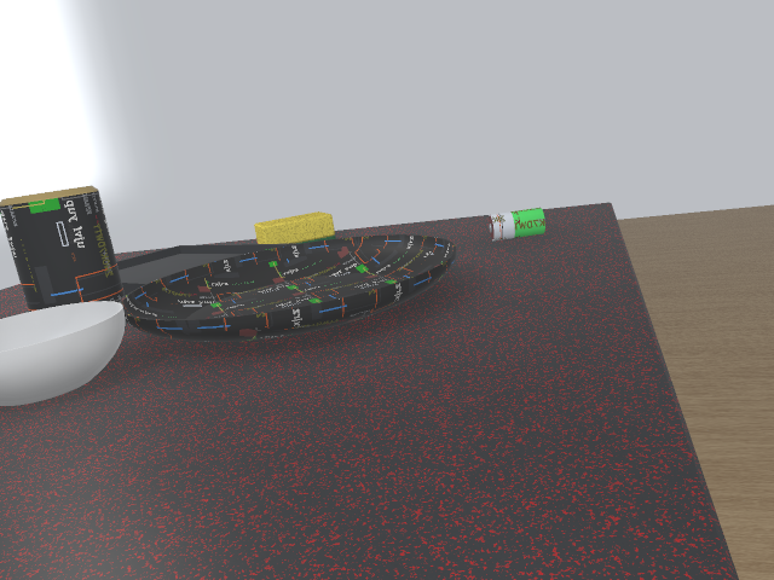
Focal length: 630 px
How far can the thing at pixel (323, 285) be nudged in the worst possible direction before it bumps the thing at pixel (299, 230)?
16.4 cm.
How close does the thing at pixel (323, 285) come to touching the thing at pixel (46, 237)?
4.4 cm.
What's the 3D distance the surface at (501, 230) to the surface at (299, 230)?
26.3 cm.
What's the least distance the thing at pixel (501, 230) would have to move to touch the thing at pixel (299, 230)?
22.0 cm.
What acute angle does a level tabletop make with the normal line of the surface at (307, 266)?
65 deg.
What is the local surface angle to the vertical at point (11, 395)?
46 deg.
